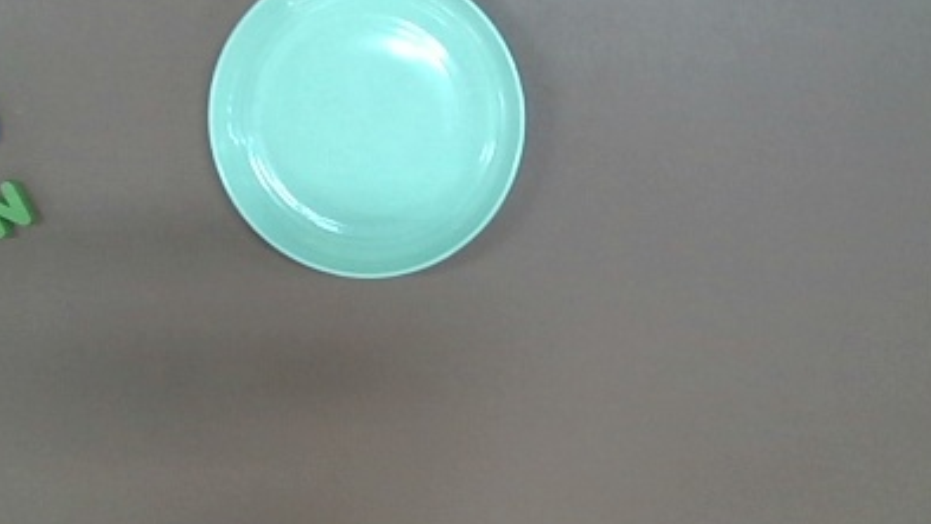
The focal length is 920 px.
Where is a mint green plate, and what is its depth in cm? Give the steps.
Location: (365, 90)
Endpoints: (209, 119), (523, 119)
Apparent span = 523 - 209 = 314 px
Actual span ~ 19.7 cm
Distance from the camera = focal length * actual span / apparent span = 920 * 19.7 / 314 = 57.7 cm
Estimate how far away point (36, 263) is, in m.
0.62
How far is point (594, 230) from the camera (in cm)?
60.6
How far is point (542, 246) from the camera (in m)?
0.61
